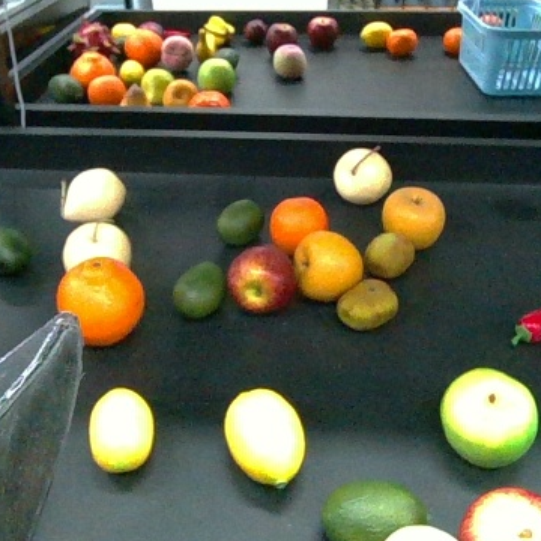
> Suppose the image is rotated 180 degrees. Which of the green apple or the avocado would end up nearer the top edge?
the avocado
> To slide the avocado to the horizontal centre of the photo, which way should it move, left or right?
left
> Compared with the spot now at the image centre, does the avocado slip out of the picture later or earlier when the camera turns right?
later
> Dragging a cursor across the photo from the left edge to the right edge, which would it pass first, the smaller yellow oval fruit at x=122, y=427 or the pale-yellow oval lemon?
the smaller yellow oval fruit
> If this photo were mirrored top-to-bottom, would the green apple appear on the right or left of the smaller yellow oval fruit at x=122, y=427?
right
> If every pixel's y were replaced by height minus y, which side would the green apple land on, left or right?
right
